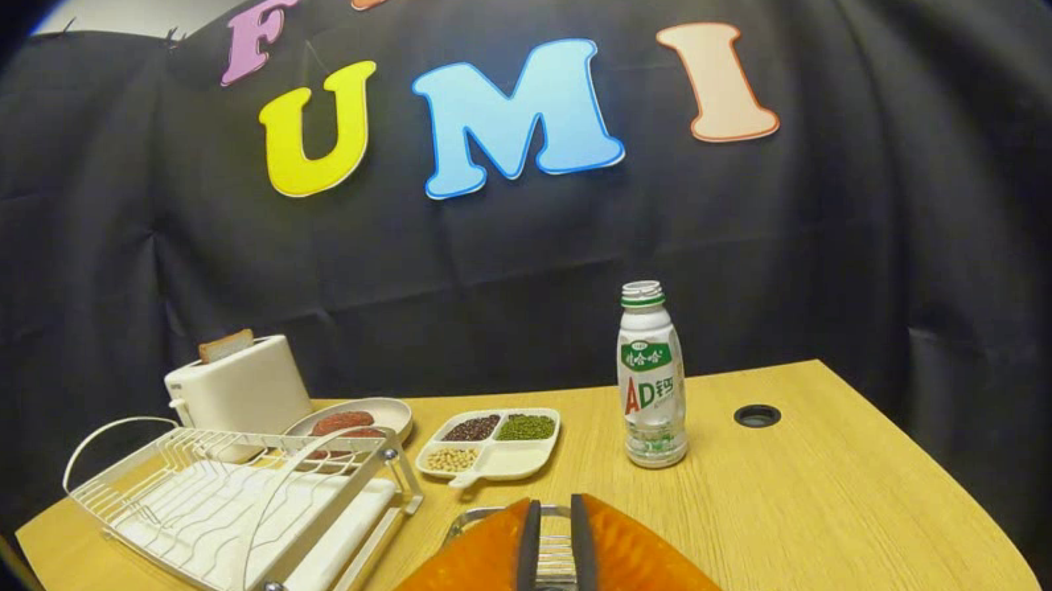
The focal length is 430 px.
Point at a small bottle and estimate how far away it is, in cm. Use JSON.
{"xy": [652, 361], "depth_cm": 37.1}
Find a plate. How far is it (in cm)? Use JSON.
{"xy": [512, 456], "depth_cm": 44.8}
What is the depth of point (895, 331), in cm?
64.1
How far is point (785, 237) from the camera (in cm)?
66.6
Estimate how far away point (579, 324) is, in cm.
73.8
